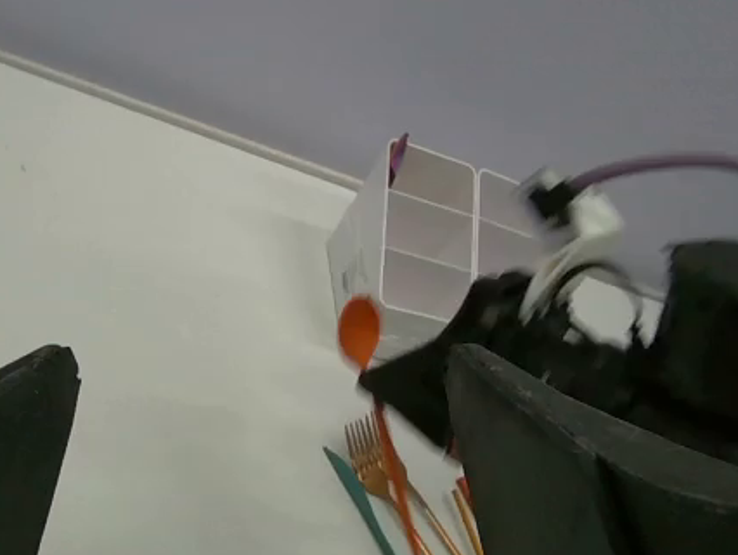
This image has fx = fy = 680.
distance, fingertips to the fork at 364,453 (millimetres) = 419
distance, fingertips to the orange plastic spoon at 361,325 (millimetres) = 265
